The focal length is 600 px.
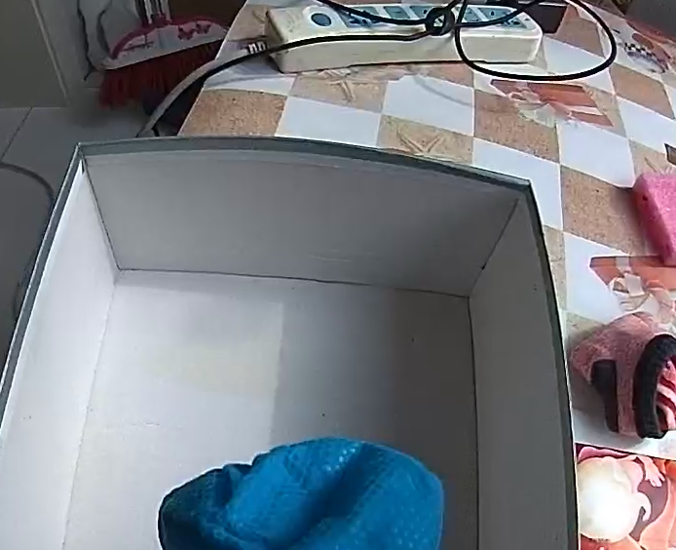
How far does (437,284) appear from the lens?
330 mm

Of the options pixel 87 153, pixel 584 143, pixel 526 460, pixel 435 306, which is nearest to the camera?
pixel 526 460

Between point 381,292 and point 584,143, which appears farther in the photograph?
point 584,143

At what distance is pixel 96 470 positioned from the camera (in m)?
0.258

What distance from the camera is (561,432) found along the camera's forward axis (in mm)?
201

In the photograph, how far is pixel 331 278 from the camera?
1.084ft

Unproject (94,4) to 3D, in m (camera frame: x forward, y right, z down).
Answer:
(1.121, -0.476, -0.610)

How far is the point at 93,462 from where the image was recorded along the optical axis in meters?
0.260

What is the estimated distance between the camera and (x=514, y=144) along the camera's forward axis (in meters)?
0.421

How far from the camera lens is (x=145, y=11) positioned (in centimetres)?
105.1

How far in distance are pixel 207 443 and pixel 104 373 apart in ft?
0.219

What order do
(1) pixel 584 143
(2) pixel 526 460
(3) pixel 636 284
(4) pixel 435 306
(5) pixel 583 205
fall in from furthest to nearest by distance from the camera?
(1) pixel 584 143 > (5) pixel 583 205 > (3) pixel 636 284 > (4) pixel 435 306 > (2) pixel 526 460

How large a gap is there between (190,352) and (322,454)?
0.230 metres

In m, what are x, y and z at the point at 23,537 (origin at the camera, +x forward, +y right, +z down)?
(0.191, -0.121, 0.097)

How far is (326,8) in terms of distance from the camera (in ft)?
1.456

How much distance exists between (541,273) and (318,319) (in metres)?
0.126

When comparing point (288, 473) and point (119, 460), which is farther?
point (119, 460)

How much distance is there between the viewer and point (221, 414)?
283mm

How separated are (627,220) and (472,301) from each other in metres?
0.164

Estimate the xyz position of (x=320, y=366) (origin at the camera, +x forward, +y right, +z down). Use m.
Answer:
(0.304, -0.009, 0.046)

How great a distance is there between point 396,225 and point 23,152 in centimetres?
108.3

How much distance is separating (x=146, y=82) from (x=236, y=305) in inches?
35.91

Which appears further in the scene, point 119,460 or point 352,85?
point 352,85
